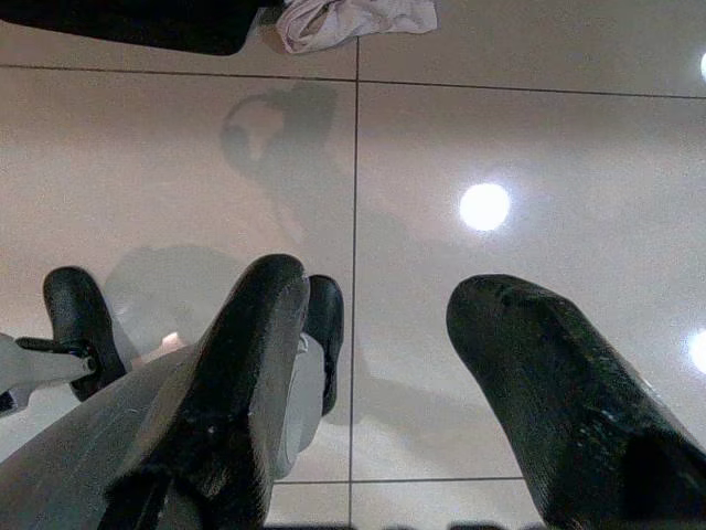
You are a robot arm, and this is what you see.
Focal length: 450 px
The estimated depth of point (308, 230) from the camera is 627 mm.
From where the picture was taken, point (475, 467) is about 650 mm away.
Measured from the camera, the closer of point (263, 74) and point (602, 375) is point (602, 375).
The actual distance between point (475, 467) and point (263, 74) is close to 636 mm.
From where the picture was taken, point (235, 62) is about 611 mm away.
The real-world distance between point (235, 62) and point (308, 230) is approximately 252 mm.
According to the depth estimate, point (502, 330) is 80 mm from the camera.
